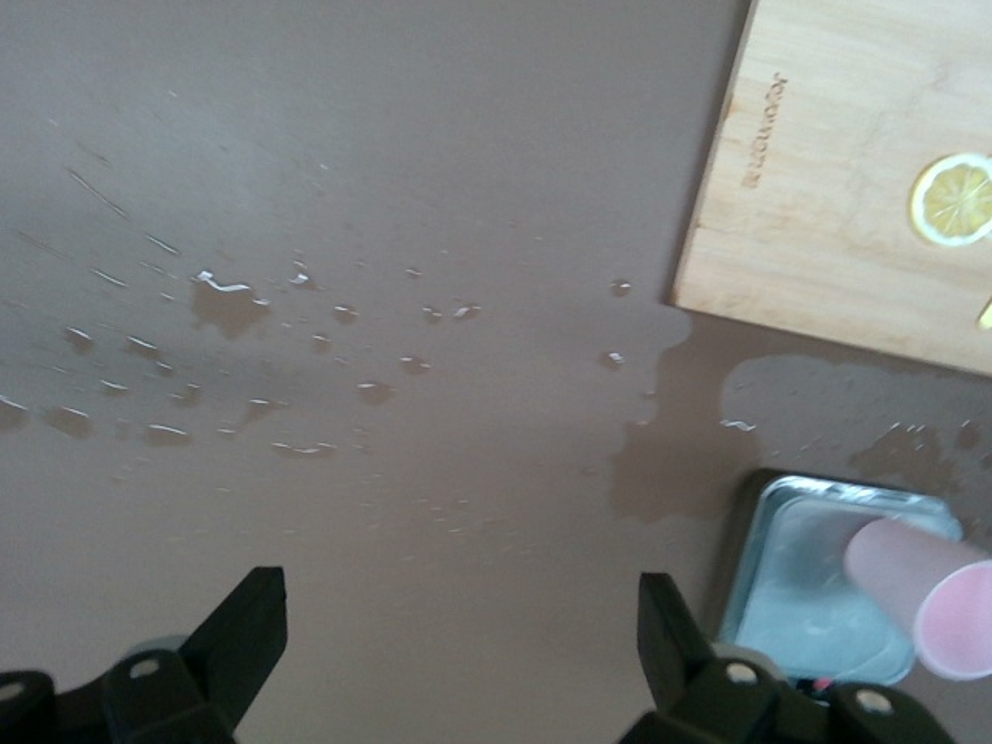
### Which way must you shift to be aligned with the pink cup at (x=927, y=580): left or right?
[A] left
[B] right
B

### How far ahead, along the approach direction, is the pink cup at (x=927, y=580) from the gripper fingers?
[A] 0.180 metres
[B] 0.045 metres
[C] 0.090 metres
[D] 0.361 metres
A

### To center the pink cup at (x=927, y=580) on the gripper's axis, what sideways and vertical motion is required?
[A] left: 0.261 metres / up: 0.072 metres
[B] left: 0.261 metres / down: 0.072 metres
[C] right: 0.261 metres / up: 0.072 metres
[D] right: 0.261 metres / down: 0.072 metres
D

